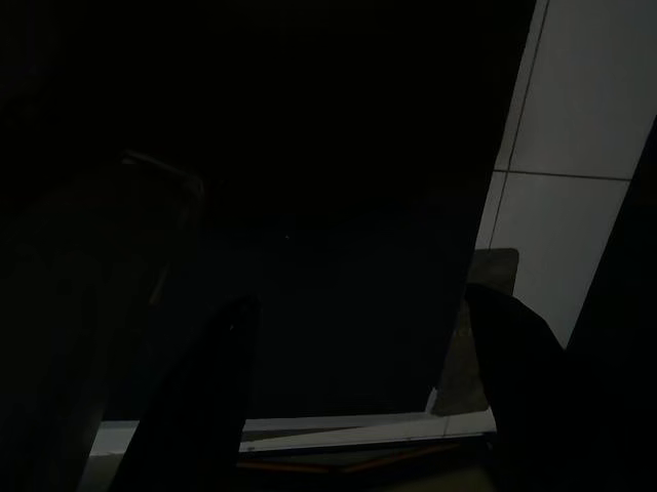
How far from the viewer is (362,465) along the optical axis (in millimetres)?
1076

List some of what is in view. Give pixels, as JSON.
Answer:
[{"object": "dark floor", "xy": [329, 255]}]

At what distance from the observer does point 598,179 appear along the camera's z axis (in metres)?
0.759

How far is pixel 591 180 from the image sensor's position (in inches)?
29.79

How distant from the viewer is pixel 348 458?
107.6 centimetres

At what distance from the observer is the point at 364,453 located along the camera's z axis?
1078mm

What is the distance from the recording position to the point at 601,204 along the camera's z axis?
77.4 cm

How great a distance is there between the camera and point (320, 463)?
107.3 cm
